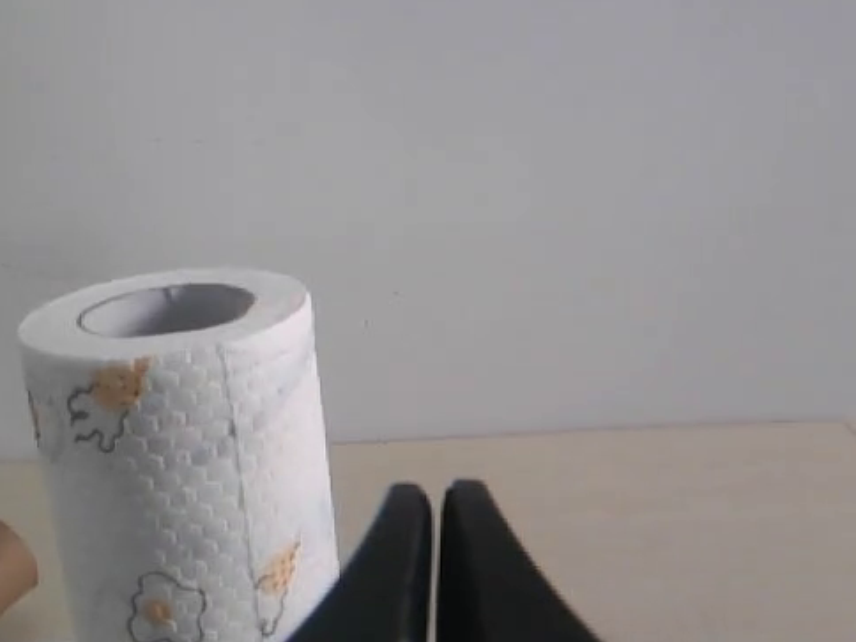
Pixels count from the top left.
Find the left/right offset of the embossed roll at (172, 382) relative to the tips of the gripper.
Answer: Left 0.066 m
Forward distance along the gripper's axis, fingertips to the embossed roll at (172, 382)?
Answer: Roughly 0.099 m
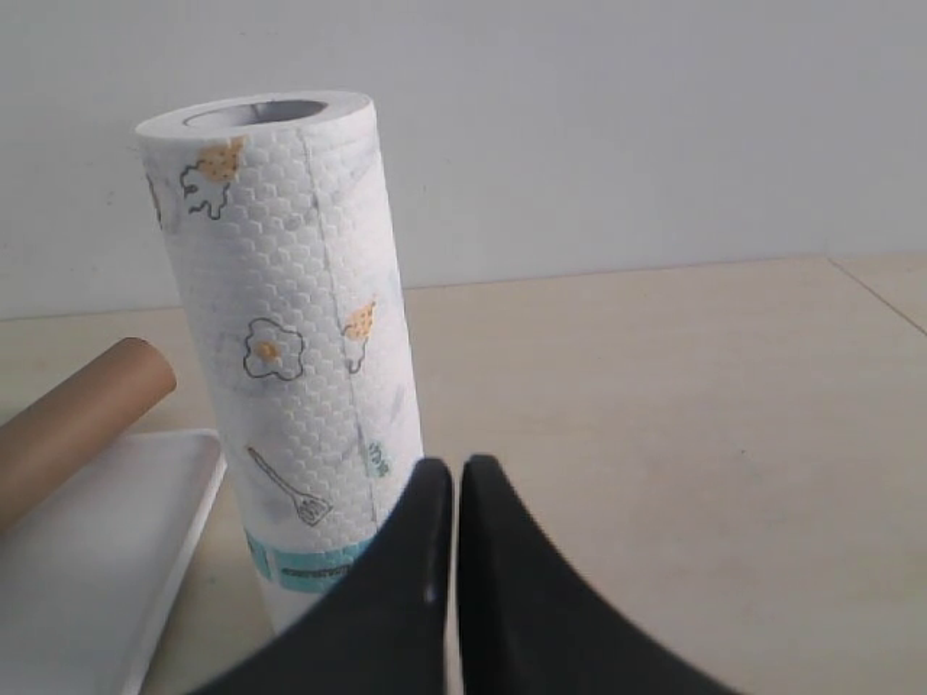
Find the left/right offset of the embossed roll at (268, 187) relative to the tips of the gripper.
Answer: Left 0.058 m
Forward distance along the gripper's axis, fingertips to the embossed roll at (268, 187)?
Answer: Roughly 0.121 m
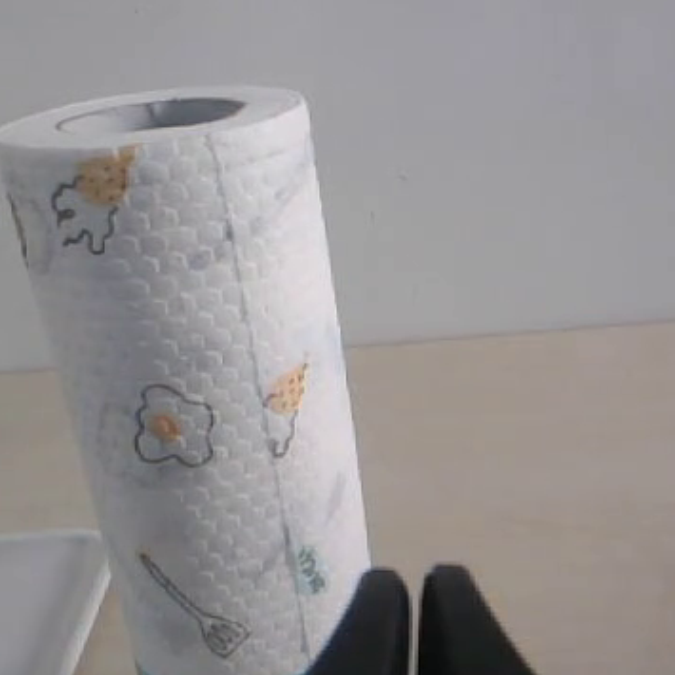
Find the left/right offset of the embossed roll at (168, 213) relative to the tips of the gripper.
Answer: Left 0.058 m
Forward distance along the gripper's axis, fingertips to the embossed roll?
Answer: Roughly 0.121 m
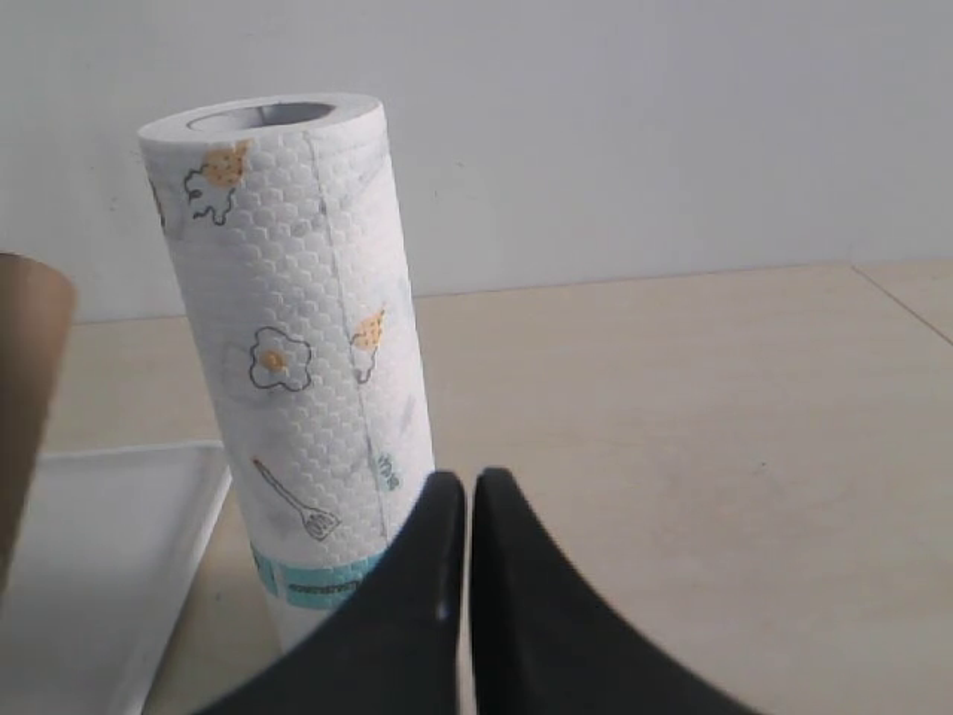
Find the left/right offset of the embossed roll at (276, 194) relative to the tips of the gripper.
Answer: Left 0.058 m
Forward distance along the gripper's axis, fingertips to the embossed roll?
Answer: Roughly 0.122 m
